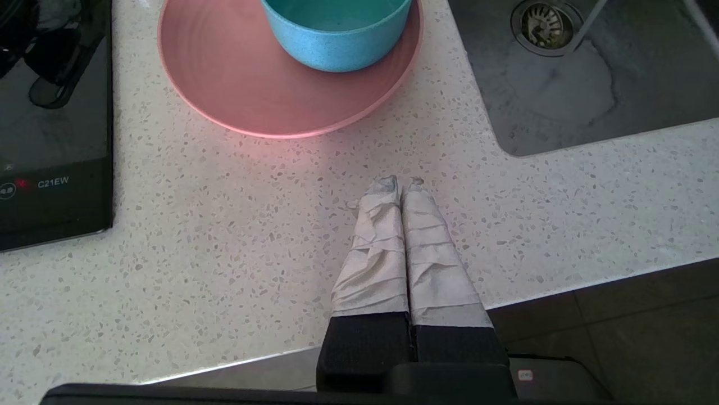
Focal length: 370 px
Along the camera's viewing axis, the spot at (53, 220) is 10 inches out.
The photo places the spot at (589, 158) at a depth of 11 inches.
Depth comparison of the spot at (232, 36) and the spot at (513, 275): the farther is the spot at (232, 36).
